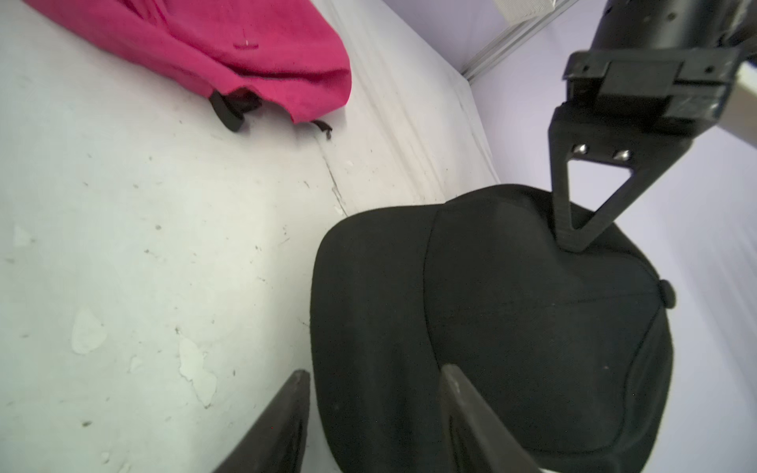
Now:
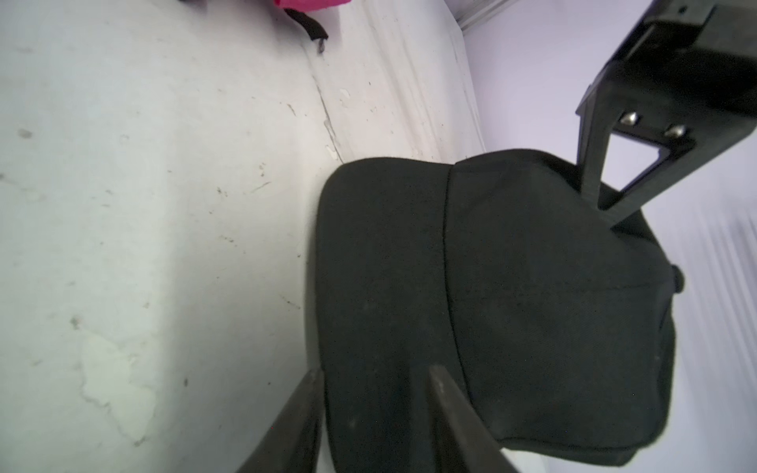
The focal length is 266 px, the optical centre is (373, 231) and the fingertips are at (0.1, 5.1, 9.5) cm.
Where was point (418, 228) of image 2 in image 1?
[398, 262]
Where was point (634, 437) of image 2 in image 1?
[596, 441]
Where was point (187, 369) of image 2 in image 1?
[235, 365]
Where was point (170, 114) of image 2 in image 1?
[227, 203]
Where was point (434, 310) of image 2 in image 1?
[413, 328]
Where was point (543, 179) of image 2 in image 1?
[509, 211]
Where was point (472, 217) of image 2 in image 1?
[445, 252]
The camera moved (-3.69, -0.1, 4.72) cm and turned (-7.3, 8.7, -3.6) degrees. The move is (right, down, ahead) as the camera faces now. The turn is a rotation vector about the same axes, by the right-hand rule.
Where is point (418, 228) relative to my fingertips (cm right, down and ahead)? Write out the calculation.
Same point in image 1: (398, 262)
Lens distortion: small
Without the rotation = (398, 262) rotated by (7.3, -8.7, 3.6) degrees = (357, 228)
Shift in x = 357 - 418 = -61 px
Pixels from centre = 357 - 373 = -16 px
Depth = (focal length × move right - pixels from centre × move ahead) / shift = (266 × (-3.69) - (-16) × 4.72) / (-61) = (-981.54 - (-75.52)) / (-61) = -906.02 / (-61) = 14.9 cm
Right of the camera = (x - centre x) × depth / focal length = (418 - 373) × 14.9 / 266 = 2.5 cm
Down from the camera = (y - centre y) × depth / focal length = (228 - 231) × 14.9 / 266 = -0.2 cm
Offset = (right, down, depth) - fingertips = (2.5, -0.2, 14.9) - (0.1, 5.1, 9.5) = (2.4, -5.3, 5.4) cm
If I closed now, would that point be between the fingertips? no
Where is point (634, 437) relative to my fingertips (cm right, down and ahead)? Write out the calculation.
Same point in image 1: (596, 441)
Lens distortion: small
Without the rotation = (596, 441) rotated by (7.3, -8.7, 3.6) degrees = (510, 384)
Shift in x = 510 - 634 = -124 px
Pixels from centre = 510 - 373 = 137 px
Depth = (focal length × move right - pixels from centre × move ahead) / shift = (266 × (-3.69) - 137 × 4.72) / (-124) = (-981.54 - 646.64) / (-124) = -1628.18 / (-124) = 13.1 cm
Right of the camera ≈ 12.9 cm
Down from the camera ≈ 9.5 cm
Offset = (right, down, depth) - fingertips = (12.9, 9.5, 13.1) - (0.1, 5.1, 9.5) = (12.8, 4.4, 3.6) cm
If I closed now, would that point be between the fingertips? no
